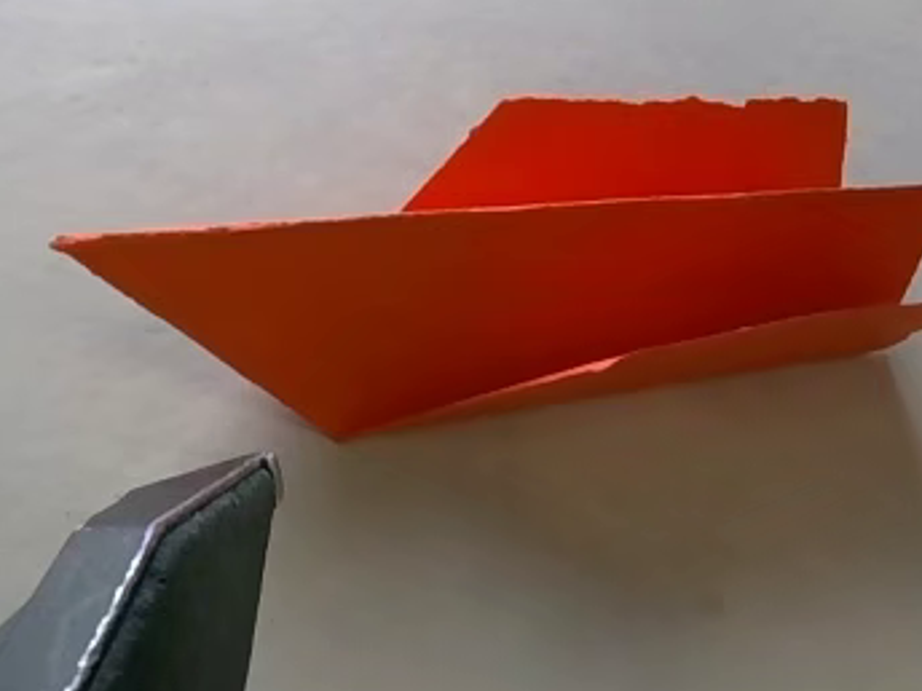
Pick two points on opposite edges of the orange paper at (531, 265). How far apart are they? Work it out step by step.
Physical size: about 5.1 cm
Edges: (505, 102), (554, 404)
Size in the image = sqrt((554 - 505)^2 + (404 - 102)^2) = 306 px
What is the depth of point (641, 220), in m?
0.156
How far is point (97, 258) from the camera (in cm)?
13.4
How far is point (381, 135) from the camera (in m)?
0.219
